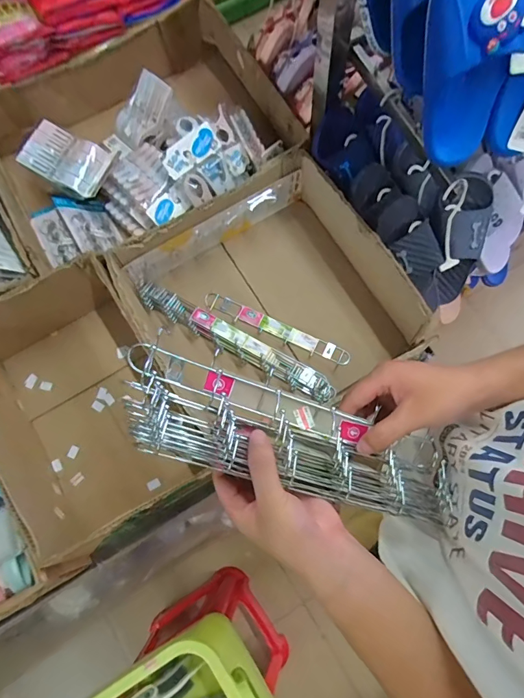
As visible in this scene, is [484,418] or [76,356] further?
[76,356]

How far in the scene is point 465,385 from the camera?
35.1 centimetres

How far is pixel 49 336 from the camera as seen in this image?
0.85 meters

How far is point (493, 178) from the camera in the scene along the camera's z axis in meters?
0.77

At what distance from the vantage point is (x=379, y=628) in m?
0.30

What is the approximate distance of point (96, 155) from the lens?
91.2 cm

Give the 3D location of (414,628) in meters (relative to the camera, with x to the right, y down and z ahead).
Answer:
(0.131, 0.240, 0.303)

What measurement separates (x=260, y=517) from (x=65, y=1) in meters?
2.31

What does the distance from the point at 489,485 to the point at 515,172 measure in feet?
2.26

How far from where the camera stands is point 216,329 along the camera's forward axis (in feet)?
2.59

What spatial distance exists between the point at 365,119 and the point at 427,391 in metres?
0.63

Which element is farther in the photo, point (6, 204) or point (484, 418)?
point (6, 204)

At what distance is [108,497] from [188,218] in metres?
0.55

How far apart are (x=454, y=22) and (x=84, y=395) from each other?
0.79 m

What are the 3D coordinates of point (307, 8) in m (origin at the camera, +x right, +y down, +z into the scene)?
(0.102, -0.726, 0.947)

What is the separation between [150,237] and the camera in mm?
767

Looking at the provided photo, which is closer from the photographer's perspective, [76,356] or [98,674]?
[76,356]

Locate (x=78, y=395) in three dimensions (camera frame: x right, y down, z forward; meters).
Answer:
(-0.367, 0.099, 0.806)

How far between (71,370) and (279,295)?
0.45 meters

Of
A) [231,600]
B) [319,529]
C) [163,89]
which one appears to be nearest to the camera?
[319,529]

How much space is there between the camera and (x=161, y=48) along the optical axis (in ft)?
3.29

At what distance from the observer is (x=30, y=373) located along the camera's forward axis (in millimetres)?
821

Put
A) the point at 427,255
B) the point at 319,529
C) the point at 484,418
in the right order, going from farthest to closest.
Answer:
the point at 427,255 > the point at 484,418 > the point at 319,529
